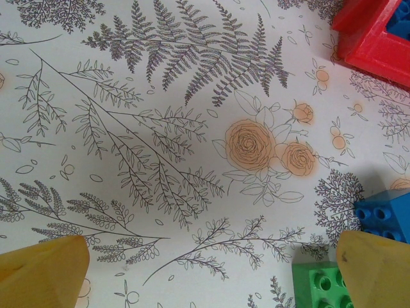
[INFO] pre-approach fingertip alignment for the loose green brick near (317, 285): Right by 65 millimeters and down by 65 millimeters
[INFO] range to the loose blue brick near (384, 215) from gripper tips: 140 millimeters
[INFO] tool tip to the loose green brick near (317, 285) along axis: 31 millimeters
